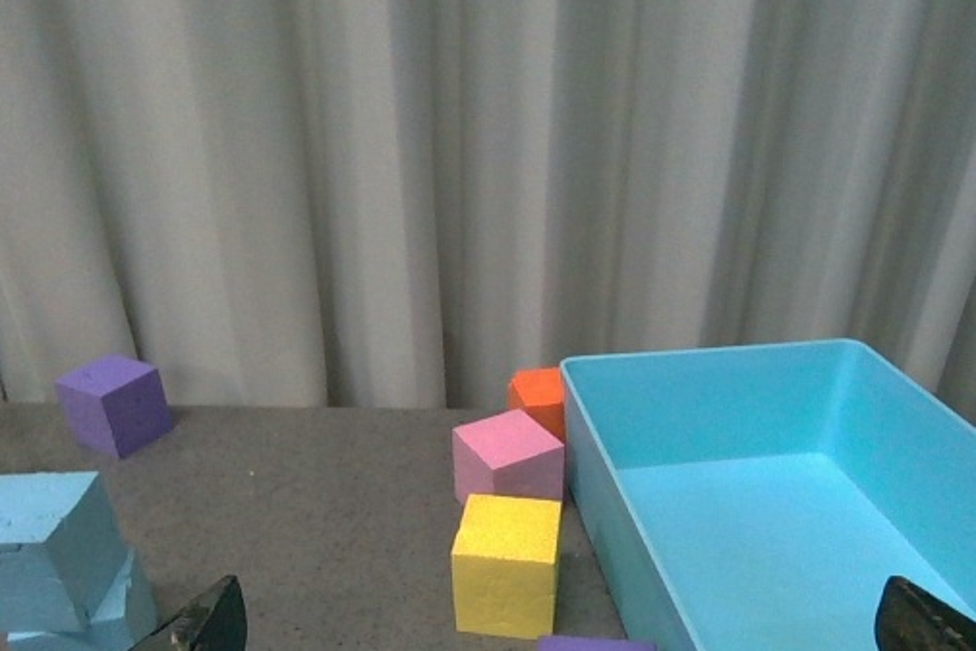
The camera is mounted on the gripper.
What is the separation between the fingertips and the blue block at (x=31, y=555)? 34.2 cm
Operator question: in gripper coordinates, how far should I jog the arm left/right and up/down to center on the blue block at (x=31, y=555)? left by 22.1 cm and down by 16.3 cm
